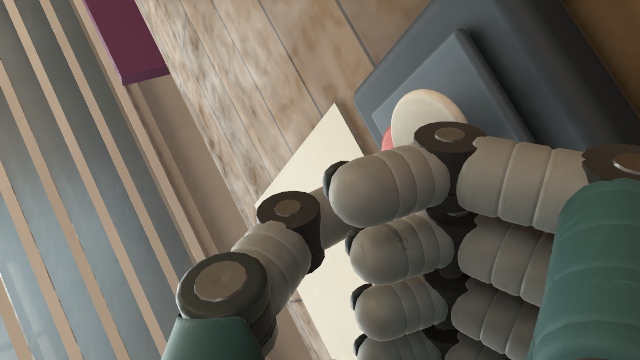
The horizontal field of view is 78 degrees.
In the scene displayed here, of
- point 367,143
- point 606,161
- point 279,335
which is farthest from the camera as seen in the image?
point 279,335

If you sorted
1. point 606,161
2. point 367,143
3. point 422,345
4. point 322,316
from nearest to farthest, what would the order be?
1. point 606,161
2. point 422,345
3. point 367,143
4. point 322,316

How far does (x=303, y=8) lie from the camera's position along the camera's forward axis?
0.277 meters

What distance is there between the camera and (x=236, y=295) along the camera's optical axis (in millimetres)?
95

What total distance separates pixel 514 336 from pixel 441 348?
29mm

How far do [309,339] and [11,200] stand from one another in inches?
35.12

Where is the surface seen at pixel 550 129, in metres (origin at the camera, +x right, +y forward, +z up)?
(0.079, 0.136, 0.017)

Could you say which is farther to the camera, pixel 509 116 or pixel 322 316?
pixel 322 316

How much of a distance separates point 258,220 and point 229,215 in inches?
48.64

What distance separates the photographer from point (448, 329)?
0.412ft

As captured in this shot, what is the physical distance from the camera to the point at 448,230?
0.099m

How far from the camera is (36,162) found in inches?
40.97

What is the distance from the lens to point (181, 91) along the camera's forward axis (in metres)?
0.640

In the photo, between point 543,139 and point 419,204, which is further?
point 543,139

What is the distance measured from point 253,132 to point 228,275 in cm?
35.6

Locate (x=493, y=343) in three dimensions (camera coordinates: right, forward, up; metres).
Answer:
(0.046, 0.105, -0.044)

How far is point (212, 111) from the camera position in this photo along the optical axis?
542mm

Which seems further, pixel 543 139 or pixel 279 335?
pixel 279 335

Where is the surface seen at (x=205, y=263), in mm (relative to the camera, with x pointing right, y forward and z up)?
(-31, 105, -22)

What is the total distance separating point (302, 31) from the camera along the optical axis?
0.948 ft

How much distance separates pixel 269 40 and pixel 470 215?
0.278 meters

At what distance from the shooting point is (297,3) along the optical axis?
28.1 cm

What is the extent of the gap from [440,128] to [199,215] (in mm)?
1153
